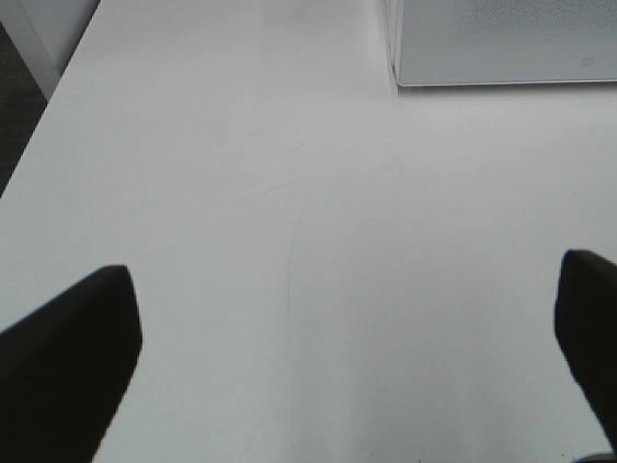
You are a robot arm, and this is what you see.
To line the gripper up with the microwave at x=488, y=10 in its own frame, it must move 3.9cm up.
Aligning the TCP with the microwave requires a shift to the right.
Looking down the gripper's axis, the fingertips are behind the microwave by 38.1cm.
